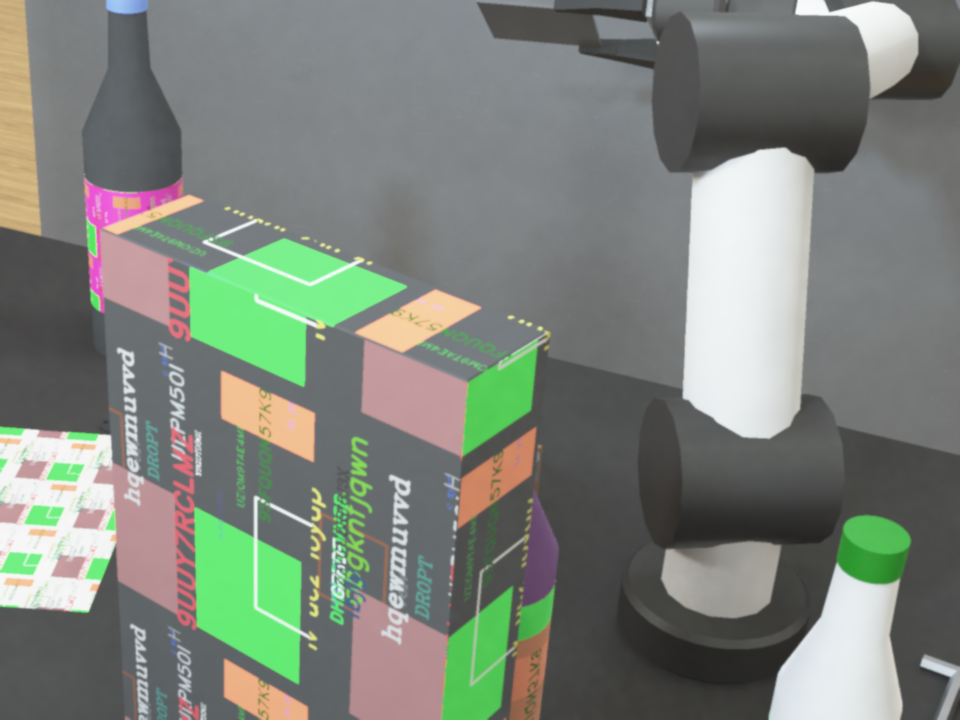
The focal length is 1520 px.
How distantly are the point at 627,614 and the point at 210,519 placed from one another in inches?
13.49

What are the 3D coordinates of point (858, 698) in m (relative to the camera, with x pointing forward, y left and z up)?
(0.707, -0.176, -0.157)

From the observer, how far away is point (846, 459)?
1196mm

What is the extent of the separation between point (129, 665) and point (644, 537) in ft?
1.340

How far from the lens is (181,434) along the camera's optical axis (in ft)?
2.337

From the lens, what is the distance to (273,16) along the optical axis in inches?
65.18

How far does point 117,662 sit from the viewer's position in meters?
0.925

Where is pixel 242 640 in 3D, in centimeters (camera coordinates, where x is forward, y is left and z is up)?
(74.2, 11.6, -13.7)

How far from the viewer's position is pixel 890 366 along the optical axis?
1.577 meters

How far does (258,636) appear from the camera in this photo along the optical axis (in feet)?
2.406

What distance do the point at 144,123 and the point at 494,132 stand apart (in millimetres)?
536

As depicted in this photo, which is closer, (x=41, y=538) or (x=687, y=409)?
(x=687, y=409)

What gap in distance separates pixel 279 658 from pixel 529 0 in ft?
3.187

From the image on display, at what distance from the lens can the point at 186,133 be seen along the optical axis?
1.760 meters

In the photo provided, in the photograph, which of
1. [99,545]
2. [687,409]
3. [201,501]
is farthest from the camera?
[99,545]

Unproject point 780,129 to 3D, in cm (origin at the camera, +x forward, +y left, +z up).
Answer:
(86.0, -16.9, 13.0)

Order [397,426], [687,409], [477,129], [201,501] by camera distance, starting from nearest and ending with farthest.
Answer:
1. [397,426]
2. [201,501]
3. [687,409]
4. [477,129]

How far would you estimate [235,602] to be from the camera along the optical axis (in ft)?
2.409

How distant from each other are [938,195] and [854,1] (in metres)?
0.314

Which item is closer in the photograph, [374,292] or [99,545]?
[374,292]

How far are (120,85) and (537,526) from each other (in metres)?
0.549

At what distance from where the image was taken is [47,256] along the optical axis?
55.61 inches
